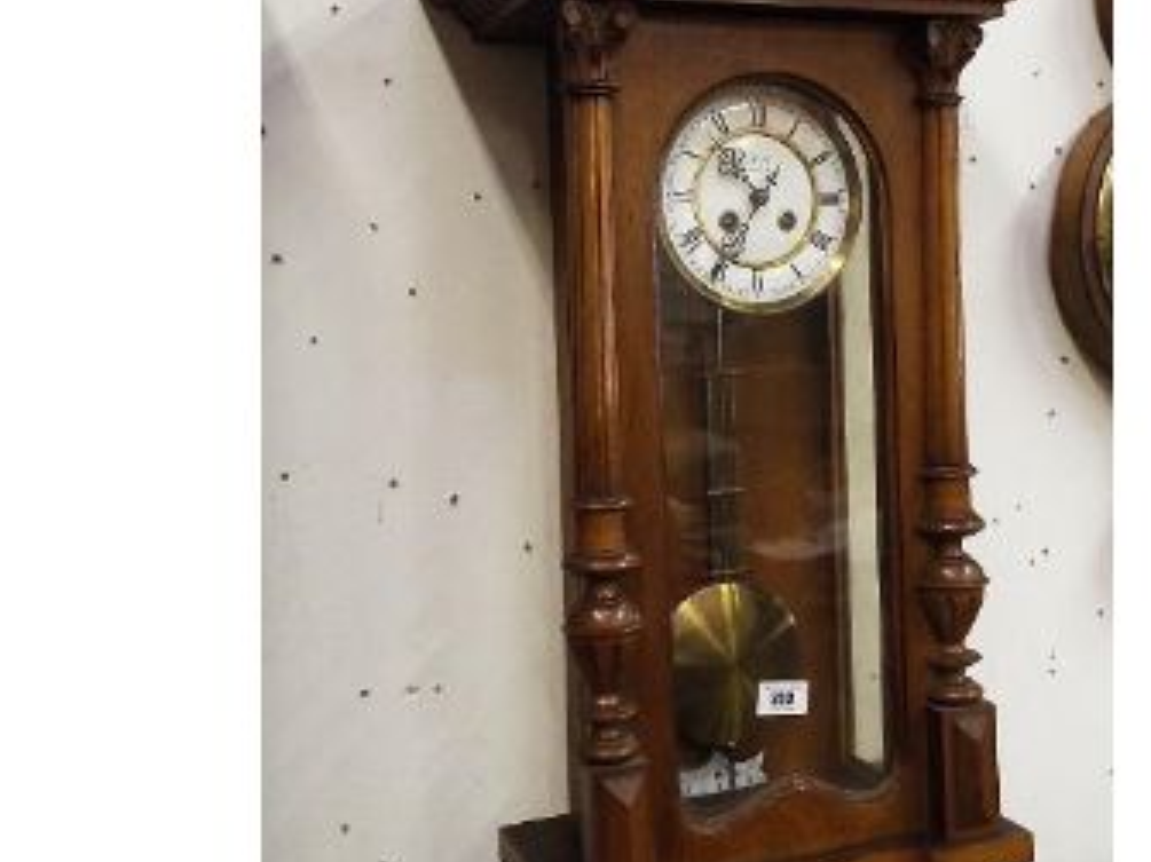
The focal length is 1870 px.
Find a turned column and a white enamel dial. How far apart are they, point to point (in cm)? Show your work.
Turned column: at (599, 475), depth ≈ 130.6 cm
White enamel dial: at (757, 197), depth ≈ 137.8 cm
Gap across the image ≈ 22.9 cm
Depth gap = 137.8 − 130.6 = 7.2 cm
Total distance = √(gap across the image² + depth gap²) = √(22.9² + 7.2²) = 24.0 cm
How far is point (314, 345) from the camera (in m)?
1.460
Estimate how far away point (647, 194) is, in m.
1.328
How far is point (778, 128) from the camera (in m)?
1.385
